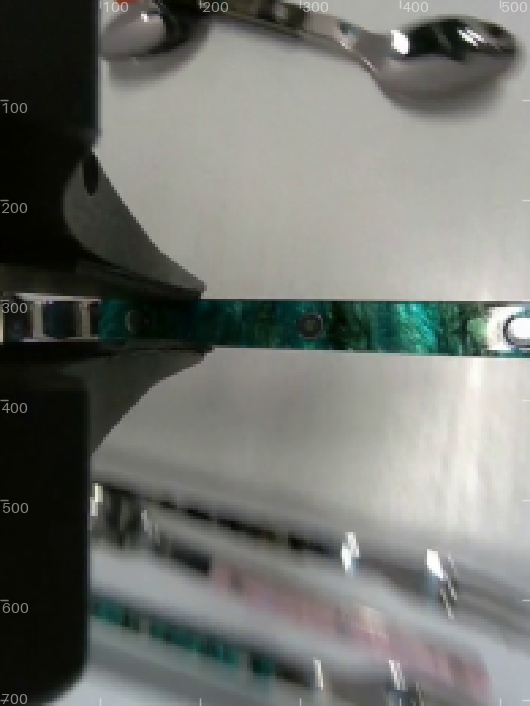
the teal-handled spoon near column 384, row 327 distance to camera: 11.6 centimeters.
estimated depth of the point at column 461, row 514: 22.8 centimeters.
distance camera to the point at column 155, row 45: 27.0 centimeters.
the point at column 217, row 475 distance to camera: 25.0 centimeters.
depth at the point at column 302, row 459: 24.4 centimeters.
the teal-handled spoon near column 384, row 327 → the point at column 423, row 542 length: 14.6 centimeters.
